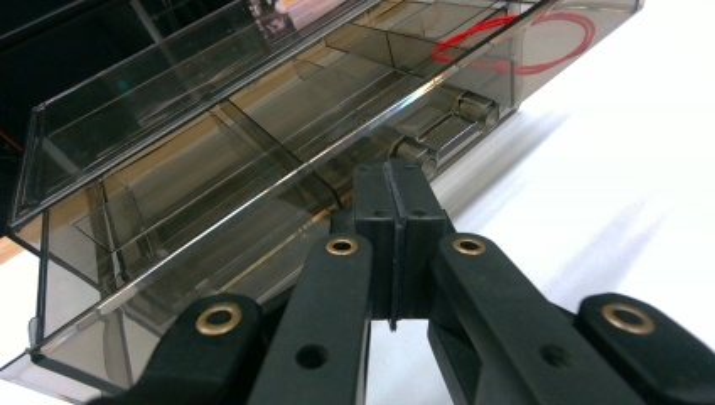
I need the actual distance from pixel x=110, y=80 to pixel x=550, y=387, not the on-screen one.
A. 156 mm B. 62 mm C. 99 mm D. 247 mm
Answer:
D.
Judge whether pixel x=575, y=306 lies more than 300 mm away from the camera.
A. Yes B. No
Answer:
B.
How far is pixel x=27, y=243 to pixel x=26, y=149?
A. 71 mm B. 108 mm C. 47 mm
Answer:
A.
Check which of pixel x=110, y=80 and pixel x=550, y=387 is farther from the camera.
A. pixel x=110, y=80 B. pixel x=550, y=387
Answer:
A.
